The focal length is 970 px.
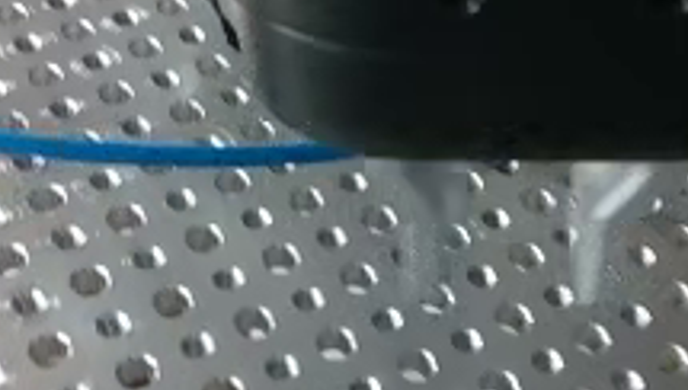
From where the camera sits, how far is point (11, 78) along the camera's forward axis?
279 millimetres

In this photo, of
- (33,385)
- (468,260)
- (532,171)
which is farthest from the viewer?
(532,171)

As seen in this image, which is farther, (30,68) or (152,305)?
(30,68)

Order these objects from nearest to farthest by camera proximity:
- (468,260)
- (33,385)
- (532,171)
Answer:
(33,385) → (468,260) → (532,171)

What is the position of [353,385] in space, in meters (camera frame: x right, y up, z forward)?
(0.002, -0.044, 0.222)

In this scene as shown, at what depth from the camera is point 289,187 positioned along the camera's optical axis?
0.257m

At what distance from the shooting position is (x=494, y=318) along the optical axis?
235 millimetres

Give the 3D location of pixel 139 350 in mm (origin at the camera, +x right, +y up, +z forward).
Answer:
(-46, -35, 225)

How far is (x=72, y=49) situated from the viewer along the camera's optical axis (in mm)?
287

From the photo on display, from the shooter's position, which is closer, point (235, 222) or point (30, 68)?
point (235, 222)

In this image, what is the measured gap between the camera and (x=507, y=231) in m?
0.251

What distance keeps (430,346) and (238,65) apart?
0.106 metres

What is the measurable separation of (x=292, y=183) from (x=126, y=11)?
84 mm

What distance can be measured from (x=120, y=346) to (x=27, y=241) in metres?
0.039

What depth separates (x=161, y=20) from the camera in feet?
0.975

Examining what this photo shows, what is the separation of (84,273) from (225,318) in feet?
0.118

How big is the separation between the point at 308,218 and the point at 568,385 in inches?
3.05

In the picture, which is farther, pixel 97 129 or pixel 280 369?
pixel 97 129

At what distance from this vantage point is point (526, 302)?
0.237 m

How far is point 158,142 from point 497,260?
96mm

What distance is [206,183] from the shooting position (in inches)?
10.10

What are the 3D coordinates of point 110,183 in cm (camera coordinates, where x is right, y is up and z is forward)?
(-6.0, 0.3, 25.9)

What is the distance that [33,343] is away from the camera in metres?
0.225
